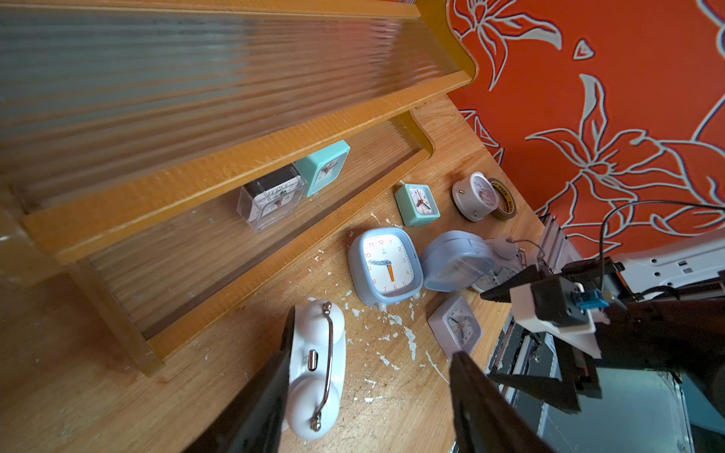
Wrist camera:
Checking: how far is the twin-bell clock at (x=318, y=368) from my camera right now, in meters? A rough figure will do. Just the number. 0.19
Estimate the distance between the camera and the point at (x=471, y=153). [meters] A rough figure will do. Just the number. 0.64
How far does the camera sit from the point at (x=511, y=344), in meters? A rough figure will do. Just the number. 0.43
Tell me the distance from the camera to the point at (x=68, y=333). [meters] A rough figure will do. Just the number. 0.19
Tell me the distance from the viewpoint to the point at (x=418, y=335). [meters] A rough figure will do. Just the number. 0.35
